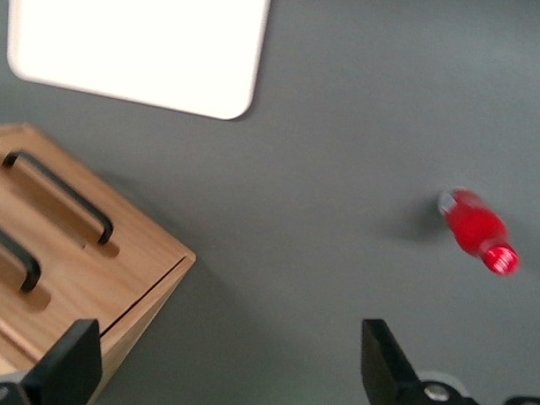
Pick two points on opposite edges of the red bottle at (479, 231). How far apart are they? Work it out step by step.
Real size ≈ 5.2 cm
Endpoints: (462, 248), (496, 215)
Apparent size = sqrt((496 - 462)^2 + (248 - 215)^2) = 47 px
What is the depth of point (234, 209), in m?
0.65
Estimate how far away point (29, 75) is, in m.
0.67
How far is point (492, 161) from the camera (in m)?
0.57
